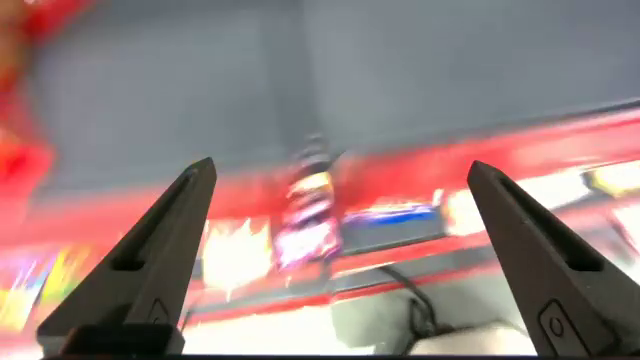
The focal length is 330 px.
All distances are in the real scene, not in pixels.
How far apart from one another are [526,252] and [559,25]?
211 mm

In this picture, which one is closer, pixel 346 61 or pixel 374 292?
pixel 346 61

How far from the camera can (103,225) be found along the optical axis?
0.670 ft

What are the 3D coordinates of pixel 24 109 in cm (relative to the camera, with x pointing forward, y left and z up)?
(21.1, 19.0, 5.1)

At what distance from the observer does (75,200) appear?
0.635 ft

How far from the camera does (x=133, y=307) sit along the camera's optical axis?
0.07 m

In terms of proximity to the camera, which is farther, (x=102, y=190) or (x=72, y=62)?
(x=72, y=62)

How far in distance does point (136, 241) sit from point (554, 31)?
0.897 ft

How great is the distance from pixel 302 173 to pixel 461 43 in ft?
0.46

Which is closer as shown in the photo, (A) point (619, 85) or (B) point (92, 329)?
(B) point (92, 329)

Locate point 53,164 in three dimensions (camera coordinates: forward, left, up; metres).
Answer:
(0.203, 0.165, 0.014)

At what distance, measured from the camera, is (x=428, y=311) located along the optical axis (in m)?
0.99

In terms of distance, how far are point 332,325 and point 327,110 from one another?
89.1 centimetres

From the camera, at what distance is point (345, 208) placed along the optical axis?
0.21m

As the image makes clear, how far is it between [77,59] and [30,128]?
2.38 inches

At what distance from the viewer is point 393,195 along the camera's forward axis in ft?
0.69

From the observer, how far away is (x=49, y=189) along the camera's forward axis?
0.20 meters

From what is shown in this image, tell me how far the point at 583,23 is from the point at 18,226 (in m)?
0.39

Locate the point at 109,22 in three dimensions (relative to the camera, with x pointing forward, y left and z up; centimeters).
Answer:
(24.5, 15.7, 12.4)

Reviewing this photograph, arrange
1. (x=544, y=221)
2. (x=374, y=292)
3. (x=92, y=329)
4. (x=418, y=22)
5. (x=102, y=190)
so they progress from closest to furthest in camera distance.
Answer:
(x=92, y=329)
(x=544, y=221)
(x=102, y=190)
(x=418, y=22)
(x=374, y=292)

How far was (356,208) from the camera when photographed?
0.22 metres

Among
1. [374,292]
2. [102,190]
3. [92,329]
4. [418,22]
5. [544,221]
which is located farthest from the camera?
[374,292]

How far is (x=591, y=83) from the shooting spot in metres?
0.20
